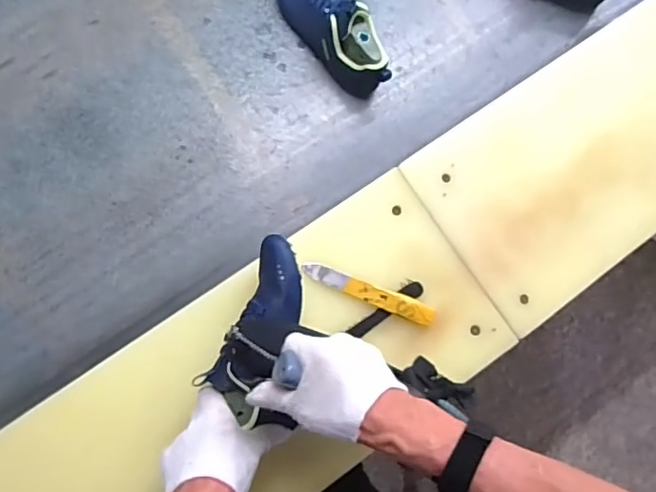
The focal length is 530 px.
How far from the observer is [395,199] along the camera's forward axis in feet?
2.189

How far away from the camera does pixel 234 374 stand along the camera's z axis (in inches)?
21.01

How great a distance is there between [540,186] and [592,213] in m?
0.079

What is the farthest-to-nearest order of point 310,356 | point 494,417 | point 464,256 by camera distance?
point 494,417 > point 464,256 > point 310,356

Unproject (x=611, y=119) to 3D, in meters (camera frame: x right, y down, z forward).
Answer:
(0.390, -0.174, 0.728)

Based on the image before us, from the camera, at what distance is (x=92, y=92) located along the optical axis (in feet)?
2.279

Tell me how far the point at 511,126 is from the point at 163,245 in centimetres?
47.5

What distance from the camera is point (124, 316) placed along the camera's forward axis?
26.06 inches

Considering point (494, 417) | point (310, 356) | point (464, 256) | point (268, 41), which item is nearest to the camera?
point (310, 356)

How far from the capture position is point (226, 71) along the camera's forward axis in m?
0.724

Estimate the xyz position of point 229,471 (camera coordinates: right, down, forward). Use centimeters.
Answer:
(-8.8, 20.2, 47.4)

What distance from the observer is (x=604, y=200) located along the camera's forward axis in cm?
69.9

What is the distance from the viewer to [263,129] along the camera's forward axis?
2.348 ft

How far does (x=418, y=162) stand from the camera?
672mm

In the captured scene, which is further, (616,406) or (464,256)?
(616,406)

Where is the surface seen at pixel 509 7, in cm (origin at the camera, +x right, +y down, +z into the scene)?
(27.7, -36.4, 80.8)

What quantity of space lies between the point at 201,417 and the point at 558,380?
1213 mm

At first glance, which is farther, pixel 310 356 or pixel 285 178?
pixel 285 178

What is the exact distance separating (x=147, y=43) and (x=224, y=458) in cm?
54.1

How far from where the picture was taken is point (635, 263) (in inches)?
59.64

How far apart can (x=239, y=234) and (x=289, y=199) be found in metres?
0.080

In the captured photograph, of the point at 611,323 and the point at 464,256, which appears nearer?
the point at 464,256

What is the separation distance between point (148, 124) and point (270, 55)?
0.192 metres
